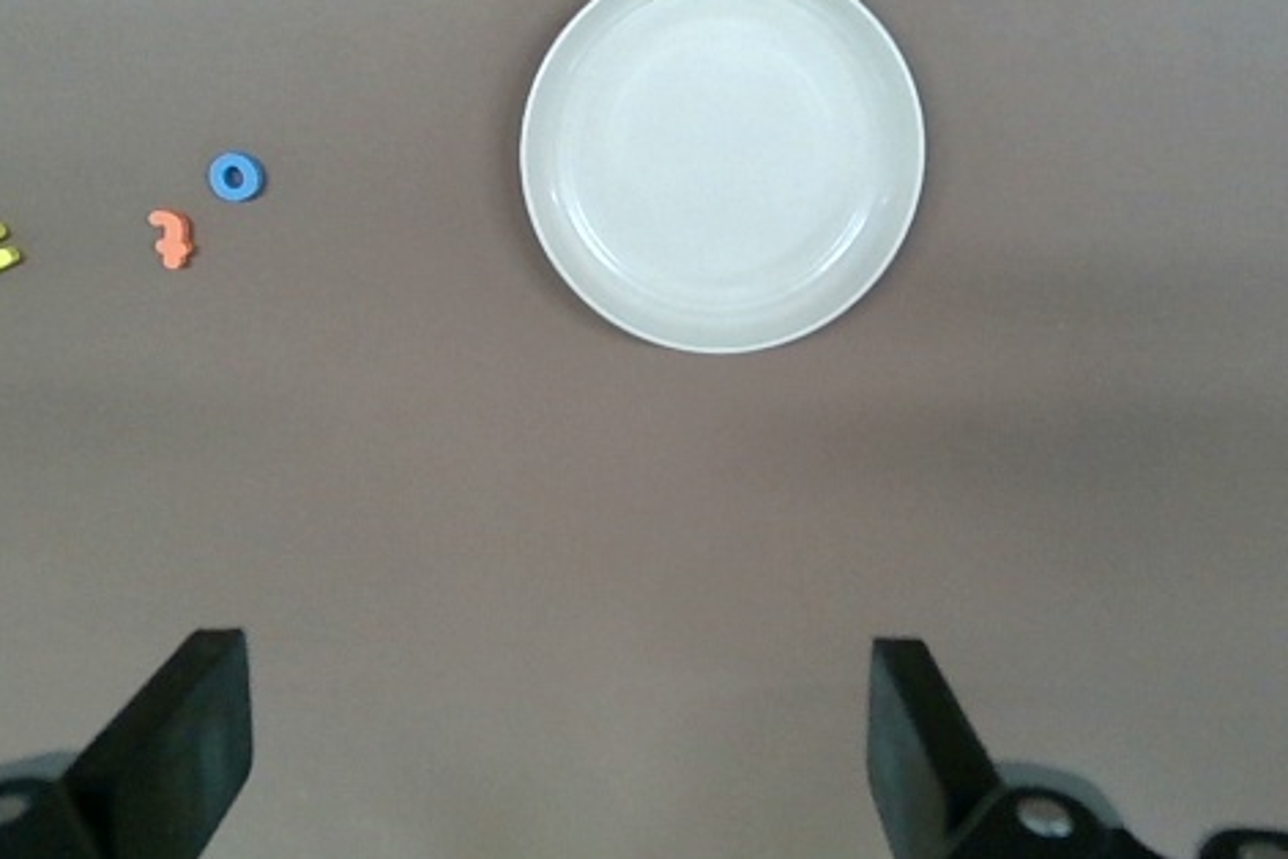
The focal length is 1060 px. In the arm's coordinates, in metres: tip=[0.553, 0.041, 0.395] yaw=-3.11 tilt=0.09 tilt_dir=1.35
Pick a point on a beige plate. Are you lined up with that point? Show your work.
Beige plate: at (720, 151)
Spot straight below the gripper: (626, 236)
Gap right in the picture ≈ 0.049 m
Gap up in the picture ≈ 0.044 m
Picture right, in the arm's axes = (cos(yaw), sin(yaw)) = (cos(-3.11), sin(-3.11)) = (-1.000, -0.032)
Picture up, in the arm's axes = (-sin(yaw), cos(yaw)) = (0.032, -1.000)
Move = gap right × picture right + gap up × picture up = 0.049 × (-1.000, -0.032) + 0.044 × (0.032, -1.000) = (-0.048, -0.046) m
New position = tip + move = (0.553, 0.041) + (-0.048, -0.046) = (0.505, -0.005) m
Length of the move = √((-0.048)² + (-0.046)²) = 0.066 m
Lined up (within 0.02 m)? 0.066 ≥ 0.02, so no
